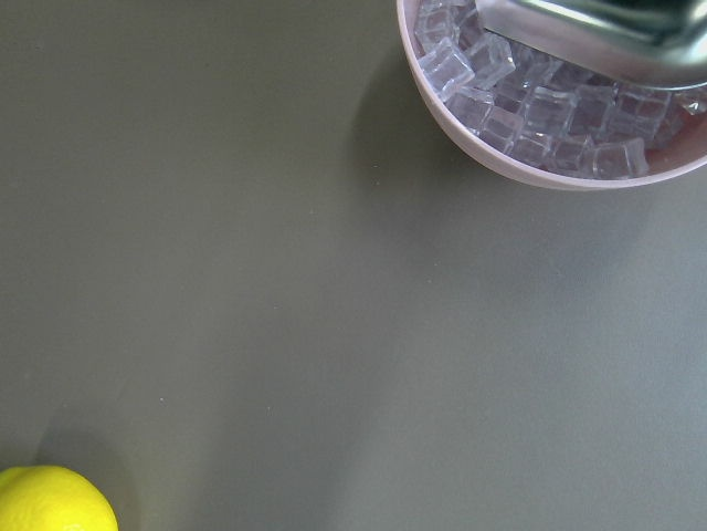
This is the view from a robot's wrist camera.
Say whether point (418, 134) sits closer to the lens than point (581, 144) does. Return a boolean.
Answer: false
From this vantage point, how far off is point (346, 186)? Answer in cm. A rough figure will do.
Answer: 35 cm
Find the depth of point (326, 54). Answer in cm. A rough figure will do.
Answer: 36 cm
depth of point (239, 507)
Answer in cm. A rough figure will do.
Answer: 33 cm
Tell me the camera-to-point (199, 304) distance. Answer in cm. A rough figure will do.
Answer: 34 cm
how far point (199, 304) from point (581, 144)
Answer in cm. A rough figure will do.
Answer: 26 cm
